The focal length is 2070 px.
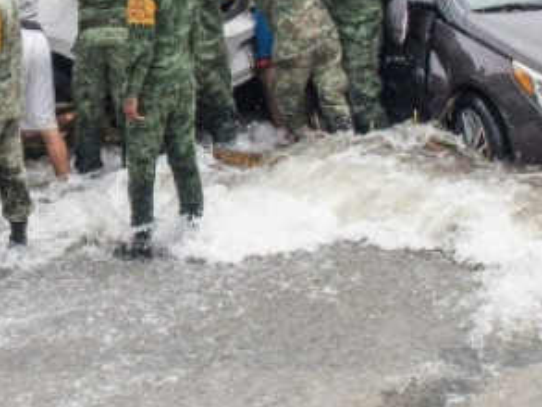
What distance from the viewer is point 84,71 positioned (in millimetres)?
11434

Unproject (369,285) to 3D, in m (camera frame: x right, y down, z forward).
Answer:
(0.46, 0.38, 9.77)

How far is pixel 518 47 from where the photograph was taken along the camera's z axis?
1117 cm

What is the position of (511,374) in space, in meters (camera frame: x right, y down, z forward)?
(0.98, 0.69, 8.56)

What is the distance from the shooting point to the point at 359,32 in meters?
12.0

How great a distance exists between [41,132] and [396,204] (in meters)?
2.09

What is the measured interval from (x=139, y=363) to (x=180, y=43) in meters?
2.20

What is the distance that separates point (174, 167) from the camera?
1062cm

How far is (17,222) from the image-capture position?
1051cm

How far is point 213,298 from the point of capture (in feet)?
31.7

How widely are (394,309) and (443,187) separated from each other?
5.15ft

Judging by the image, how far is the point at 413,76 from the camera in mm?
11924

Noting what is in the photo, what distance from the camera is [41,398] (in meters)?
8.40

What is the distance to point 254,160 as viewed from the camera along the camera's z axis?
38.7 feet

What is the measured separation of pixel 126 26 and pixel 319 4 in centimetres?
134

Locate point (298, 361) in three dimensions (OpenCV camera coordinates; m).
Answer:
(0.11, 0.67, 8.80)
